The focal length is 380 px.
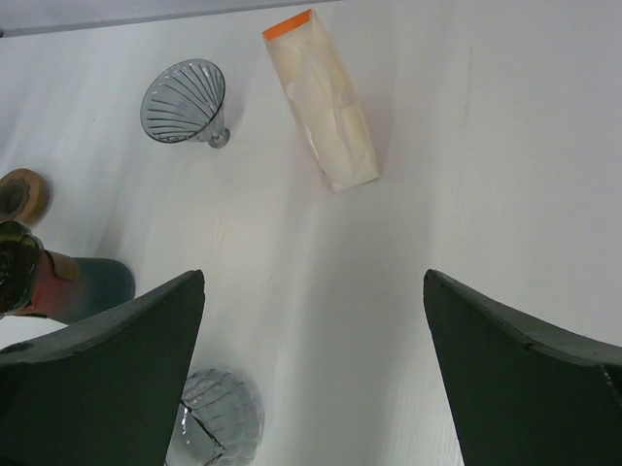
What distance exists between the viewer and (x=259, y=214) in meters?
0.450

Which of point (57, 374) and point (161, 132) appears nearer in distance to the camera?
point (57, 374)

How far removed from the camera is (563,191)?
366 millimetres

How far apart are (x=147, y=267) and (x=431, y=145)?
0.368m

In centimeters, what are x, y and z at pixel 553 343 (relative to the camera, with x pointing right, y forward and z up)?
(4.8, 7.6, -2.2)

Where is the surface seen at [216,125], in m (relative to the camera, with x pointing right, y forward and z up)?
(-0.112, 0.428, 0.123)

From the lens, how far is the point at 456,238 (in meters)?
0.380

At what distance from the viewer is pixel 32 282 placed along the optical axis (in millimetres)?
341

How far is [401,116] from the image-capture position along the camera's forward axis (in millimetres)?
436

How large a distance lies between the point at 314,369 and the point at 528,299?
21.3 centimetres

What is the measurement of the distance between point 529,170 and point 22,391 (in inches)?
16.69

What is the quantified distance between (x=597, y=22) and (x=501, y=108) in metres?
0.139

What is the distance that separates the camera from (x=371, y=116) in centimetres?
44.7

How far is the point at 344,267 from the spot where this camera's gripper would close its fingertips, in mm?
256

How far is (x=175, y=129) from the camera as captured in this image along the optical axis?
0.458m

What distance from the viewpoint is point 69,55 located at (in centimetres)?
64.2

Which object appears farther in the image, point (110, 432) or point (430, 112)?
point (430, 112)

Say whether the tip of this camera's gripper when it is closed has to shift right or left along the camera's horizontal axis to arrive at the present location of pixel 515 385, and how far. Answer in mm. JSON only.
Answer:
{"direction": "right", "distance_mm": 44}

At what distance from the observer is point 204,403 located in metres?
0.332

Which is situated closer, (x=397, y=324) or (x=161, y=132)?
(x=397, y=324)

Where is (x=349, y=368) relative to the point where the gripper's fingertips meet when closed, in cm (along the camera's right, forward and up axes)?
(3.5, 22.2, -11.4)

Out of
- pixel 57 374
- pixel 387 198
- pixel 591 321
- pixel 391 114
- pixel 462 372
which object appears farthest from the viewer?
pixel 391 114

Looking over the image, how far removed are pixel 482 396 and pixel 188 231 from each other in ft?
1.399

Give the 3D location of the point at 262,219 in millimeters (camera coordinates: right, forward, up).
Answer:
(-61, 446, 18)

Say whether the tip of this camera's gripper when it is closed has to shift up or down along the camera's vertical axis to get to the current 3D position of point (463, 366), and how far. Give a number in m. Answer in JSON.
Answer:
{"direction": "down", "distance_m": 0.021}

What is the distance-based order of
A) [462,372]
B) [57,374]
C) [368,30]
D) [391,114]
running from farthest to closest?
[368,30], [391,114], [462,372], [57,374]

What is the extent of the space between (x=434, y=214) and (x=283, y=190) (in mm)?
174
